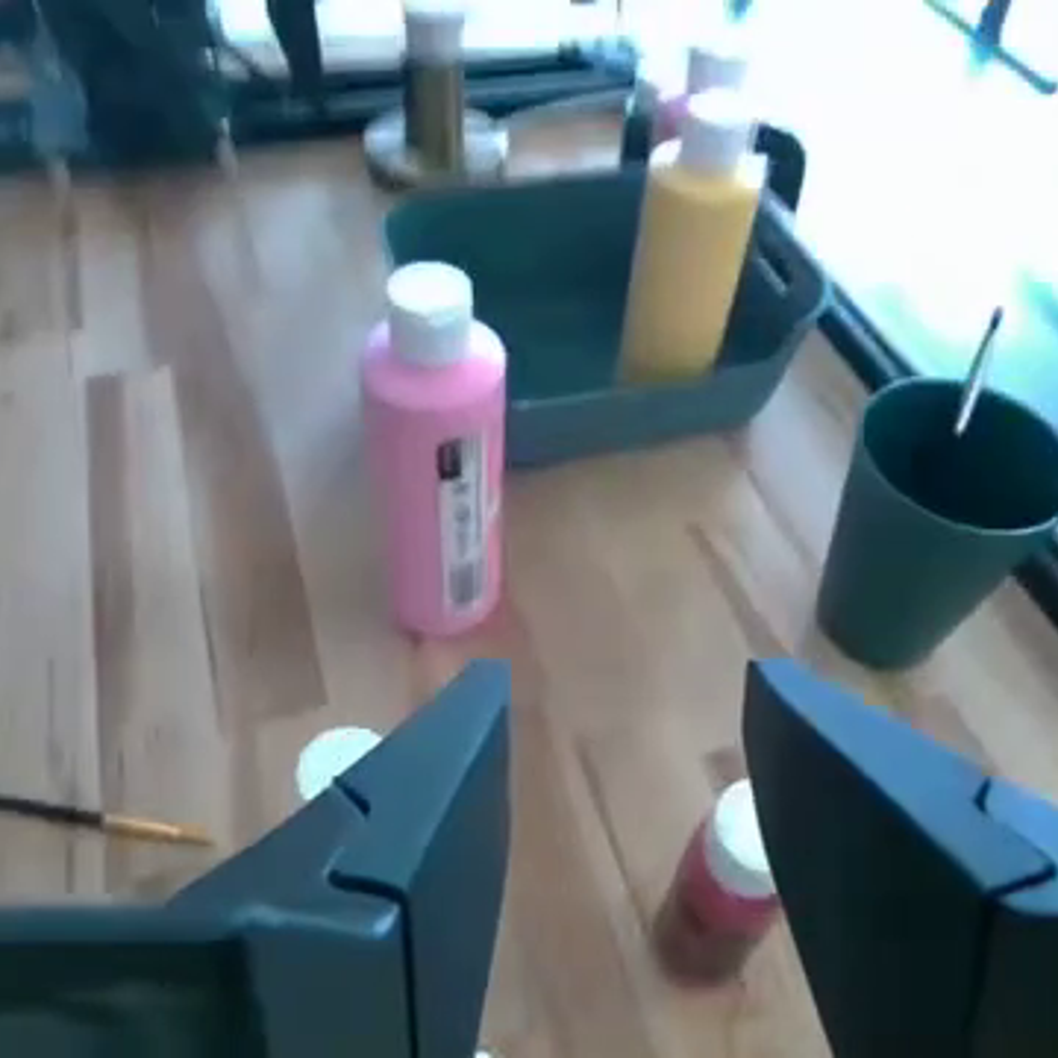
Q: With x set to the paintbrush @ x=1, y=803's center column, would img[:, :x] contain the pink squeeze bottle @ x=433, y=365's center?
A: No
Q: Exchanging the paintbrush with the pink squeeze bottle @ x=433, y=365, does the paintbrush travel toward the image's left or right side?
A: Right
